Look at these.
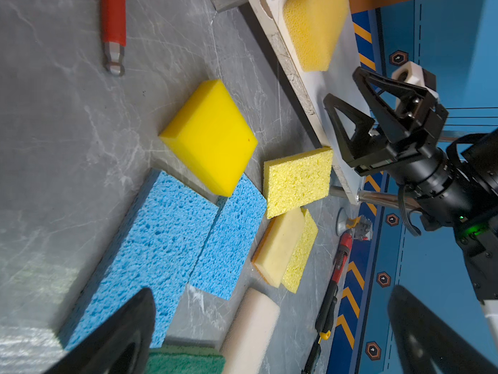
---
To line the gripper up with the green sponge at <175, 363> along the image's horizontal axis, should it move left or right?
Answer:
left
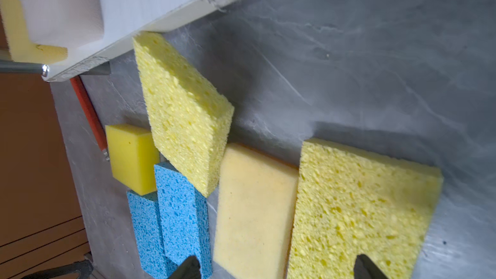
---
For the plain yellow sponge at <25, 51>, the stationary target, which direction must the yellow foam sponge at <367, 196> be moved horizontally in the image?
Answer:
left
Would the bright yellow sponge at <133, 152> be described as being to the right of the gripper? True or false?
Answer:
false
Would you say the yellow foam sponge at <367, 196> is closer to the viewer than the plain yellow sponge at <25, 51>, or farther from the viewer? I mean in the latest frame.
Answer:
closer
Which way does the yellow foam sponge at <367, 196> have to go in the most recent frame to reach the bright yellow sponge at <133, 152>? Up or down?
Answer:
up
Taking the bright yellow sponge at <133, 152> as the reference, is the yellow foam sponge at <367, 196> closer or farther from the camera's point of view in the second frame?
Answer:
closer
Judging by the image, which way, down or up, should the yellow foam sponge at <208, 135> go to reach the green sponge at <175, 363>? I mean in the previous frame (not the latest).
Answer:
down
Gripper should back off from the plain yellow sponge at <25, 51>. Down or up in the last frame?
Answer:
down
